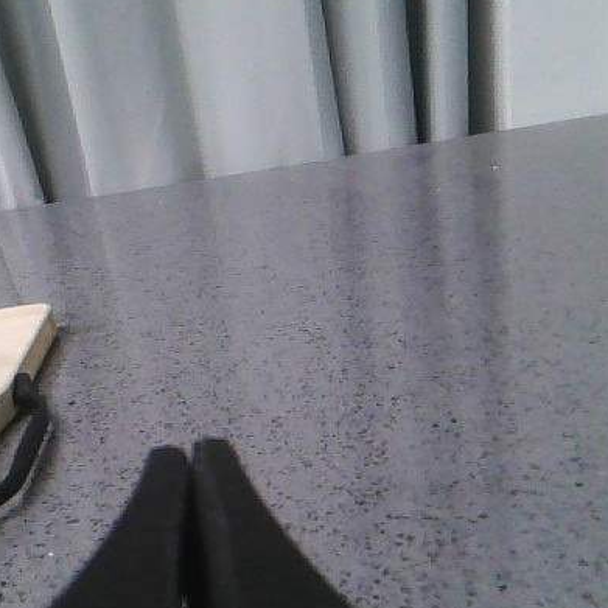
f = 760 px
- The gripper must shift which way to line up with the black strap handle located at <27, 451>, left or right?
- Left.
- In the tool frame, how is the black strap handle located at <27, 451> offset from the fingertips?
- Left 0.064 m, down 0.091 m, forward 0.158 m.
